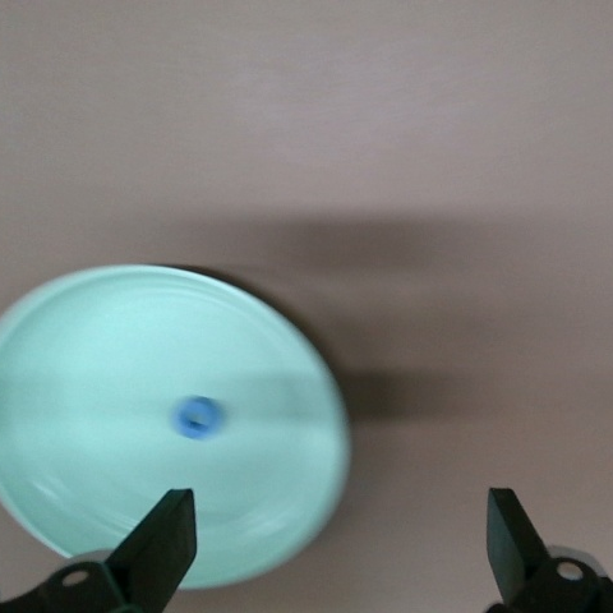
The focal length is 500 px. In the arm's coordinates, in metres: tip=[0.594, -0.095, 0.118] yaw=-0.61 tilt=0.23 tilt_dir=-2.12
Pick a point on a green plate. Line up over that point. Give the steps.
Green plate: pixel (51, 385)
Going straight down, the gripper lands at: (352, 349)
Error right in the picture ~ -0.171 m
Error up in the picture ~ -0.013 m
Picture right, in the arm's axes = (cos(yaw), sin(yaw)) = (cos(-0.61), sin(-0.61)) = (0.820, -0.573)
Picture up, in the arm's axes = (-sin(yaw), cos(yaw)) = (0.573, 0.820)
Move = error right * picture right + error up * picture up = -0.171 * (0.820, -0.573) + (-0.013) * (0.573, 0.820) = (-0.148, 0.087) m
Goal = tip + move = (0.594, -0.095) + (-0.148, 0.087) = (0.446, -0.008) m
Length of the move = sqrt((-0.148)**2 + 0.087**2) = 0.172 m
Lined up to begin with (within 0.02 m)? 0.172 >= 0.02, so no
